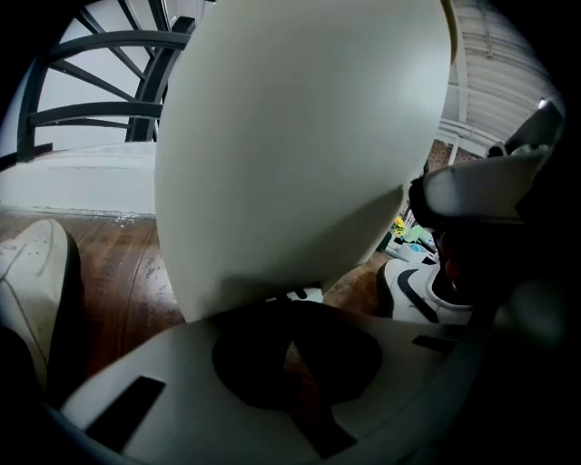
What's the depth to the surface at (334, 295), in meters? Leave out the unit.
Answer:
0.246
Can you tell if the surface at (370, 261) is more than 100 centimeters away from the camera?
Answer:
No.
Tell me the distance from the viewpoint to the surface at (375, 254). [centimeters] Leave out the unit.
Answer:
53.0
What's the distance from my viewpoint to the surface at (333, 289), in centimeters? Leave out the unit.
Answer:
26.1
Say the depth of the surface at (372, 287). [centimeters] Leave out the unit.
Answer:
30.2
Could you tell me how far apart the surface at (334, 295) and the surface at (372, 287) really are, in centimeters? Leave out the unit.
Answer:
13.4
